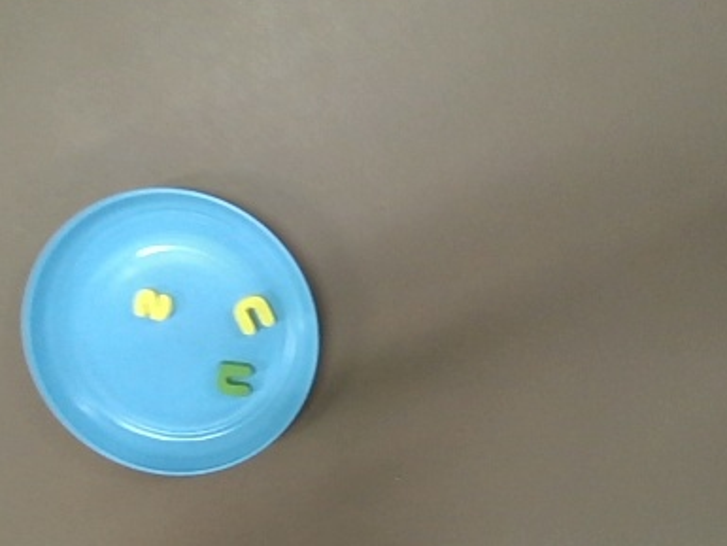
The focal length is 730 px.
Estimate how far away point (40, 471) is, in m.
0.54
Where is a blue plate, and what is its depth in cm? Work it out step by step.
Pixel: (170, 331)
Edge pixels: (23, 332), (318, 332)
Size in pixels = 318 − 23 = 295 px
True size ≈ 19.7 cm
Depth = focal length × true size ÷ size in pixels = 730 × 19.7 ÷ 295 = 48.7 cm
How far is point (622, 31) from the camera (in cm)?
44.7
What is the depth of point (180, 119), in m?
0.47
